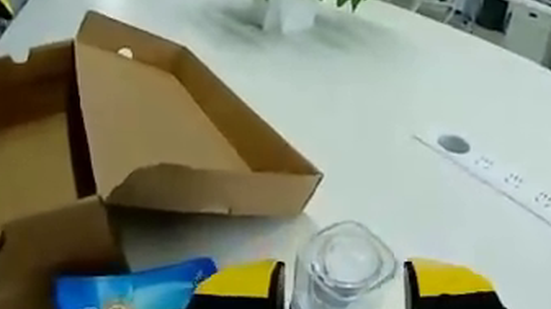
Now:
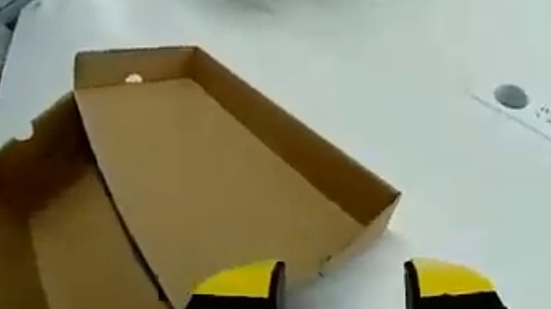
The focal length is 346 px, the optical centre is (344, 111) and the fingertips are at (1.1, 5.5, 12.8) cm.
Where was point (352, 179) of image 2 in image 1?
[278, 154]
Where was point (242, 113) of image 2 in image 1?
[205, 103]
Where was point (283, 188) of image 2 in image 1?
[220, 155]
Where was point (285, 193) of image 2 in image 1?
[220, 158]
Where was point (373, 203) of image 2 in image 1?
[292, 175]
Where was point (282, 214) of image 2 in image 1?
[212, 170]
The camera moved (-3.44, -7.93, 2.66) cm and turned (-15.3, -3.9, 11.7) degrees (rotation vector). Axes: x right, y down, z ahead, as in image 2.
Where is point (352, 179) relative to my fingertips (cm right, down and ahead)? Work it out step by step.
Match in image 1: (278, 154)
Lens distortion: small
Without the rotation = (278, 154) rotated by (15.3, 3.9, -11.7) degrees = (303, 72)
Disparity in y = 72 − 179 = -107 px
Pixels from centre = 72 − 111 = -39 px
Depth = (focal length × move down − pixels from centre × move ahead) / disparity = (346 × (-7.93) − (-39) × 2.66) / (-107) = (-2743.78 − (-103.74)) / (-107) = -2640.04 / (-107) = 24.7 cm
Right of the camera = (x − centre x) × depth / focal length = (352 − 344) × 24.7 / 346 = 0.6 cm
Down from the camera = (y − centre y) × depth / focal length = (179 − 111) × 24.7 / 346 = 4.9 cm
From the fingertips = (right, down, depth) − fingertips = (0.6, 4.9, 24.7) − (1.1, 5.5, 12.8) = (-0.5, -0.6, 11.9) cm
Is that point where the fingertips would close? no
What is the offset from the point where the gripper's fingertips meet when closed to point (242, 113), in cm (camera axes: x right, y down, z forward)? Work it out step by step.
Match in image 1: (205, 103)
Lens distortion: small
Without the rotation = (205, 103) rotated by (15.3, 3.9, -11.7) degrees = (220, 37)
Disparity in y = 37 − 113 = -76 px
Pixels from centre = 37 − 111 = -74 px
Depth = (focal length × move down − pixels from centre × move ahead) / disparity = (346 × (-7.93) − (-74) × 2.66) / (-76) = (-2743.78 − (-196.84)) / (-76) = -2546.94 / (-76) = 33.5 cm
Right of the camera ≈ -10.1 cm
Down from the camera ≈ 0.2 cm
From the fingertips = (right, down, depth) − fingertips = (-10.1, 0.2, 33.5) − (1.1, 5.5, 12.8) = (-11.2, -5.3, 20.7) cm
Is that point where the fingertips would close? no
